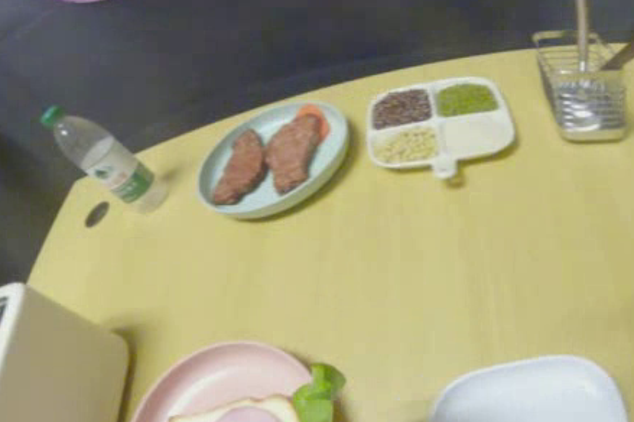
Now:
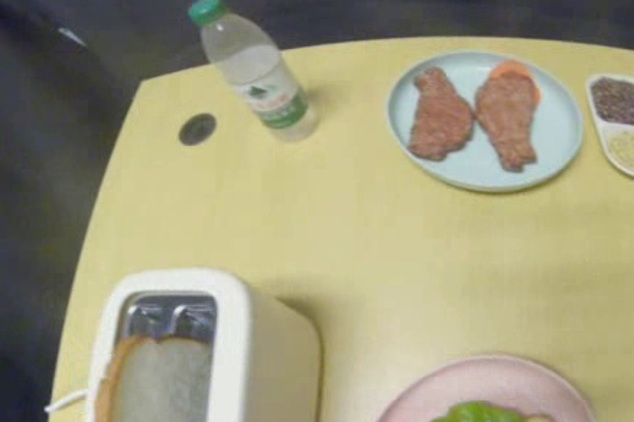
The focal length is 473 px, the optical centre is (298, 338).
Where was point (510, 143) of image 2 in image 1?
[286, 173]
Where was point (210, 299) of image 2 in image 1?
[6, 299]
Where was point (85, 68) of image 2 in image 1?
[37, 174]
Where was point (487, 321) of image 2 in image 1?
[249, 322]
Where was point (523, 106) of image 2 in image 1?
[305, 139]
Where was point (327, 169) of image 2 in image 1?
[163, 228]
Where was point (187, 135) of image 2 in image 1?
[90, 219]
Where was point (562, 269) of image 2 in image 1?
[319, 266]
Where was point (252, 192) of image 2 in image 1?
[115, 254]
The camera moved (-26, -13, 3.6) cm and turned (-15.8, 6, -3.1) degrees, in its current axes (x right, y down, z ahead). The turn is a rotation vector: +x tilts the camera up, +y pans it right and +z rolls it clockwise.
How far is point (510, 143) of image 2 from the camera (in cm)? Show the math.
Match in image 1: (286, 173)
Lens distortion: too large to triangulate
Depth by eye ≈ 40.1 cm
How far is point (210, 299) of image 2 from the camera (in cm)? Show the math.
Match in image 1: (6, 299)
Lens distortion: too large to triangulate
Depth by eye ≈ 30.1 cm
